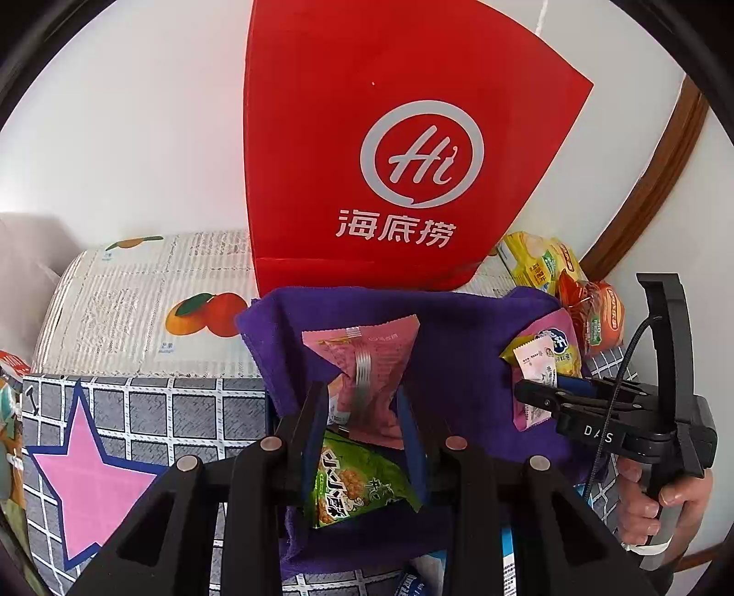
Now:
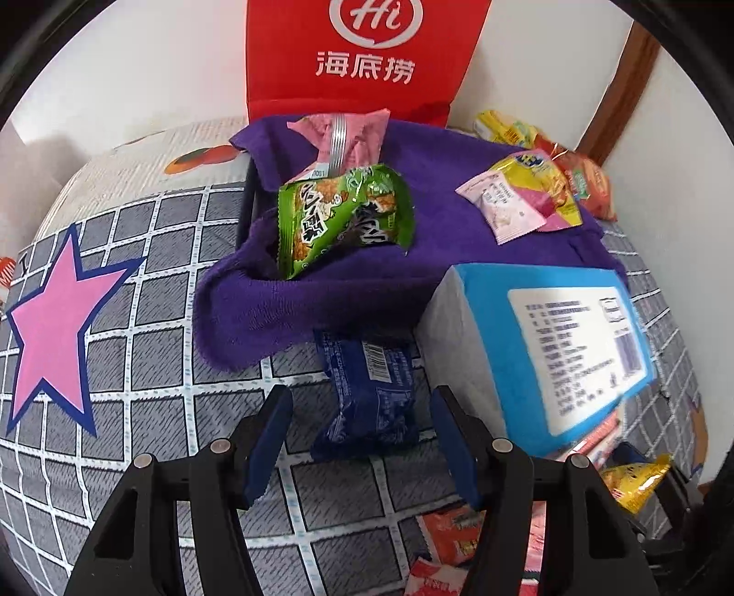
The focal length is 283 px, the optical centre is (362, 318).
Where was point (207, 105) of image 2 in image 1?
[207, 214]
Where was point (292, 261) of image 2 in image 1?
[318, 518]
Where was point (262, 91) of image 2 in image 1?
[267, 250]
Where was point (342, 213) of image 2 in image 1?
[364, 511]
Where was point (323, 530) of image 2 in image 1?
out of view
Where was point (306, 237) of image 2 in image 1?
[331, 512]
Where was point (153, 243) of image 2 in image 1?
[177, 454]
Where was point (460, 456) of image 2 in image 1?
on the gripper
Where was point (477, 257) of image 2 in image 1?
hidden
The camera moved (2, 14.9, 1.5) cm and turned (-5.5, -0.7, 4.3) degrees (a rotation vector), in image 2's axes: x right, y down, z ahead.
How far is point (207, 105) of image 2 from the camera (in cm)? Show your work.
Match in image 1: (207, 214)
Lens distortion: too large to triangulate
Depth ≈ 25.0 cm
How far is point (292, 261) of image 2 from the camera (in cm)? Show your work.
Match in image 1: (318, 518)
Lens distortion: too large to triangulate
Depth ≈ 14.8 cm
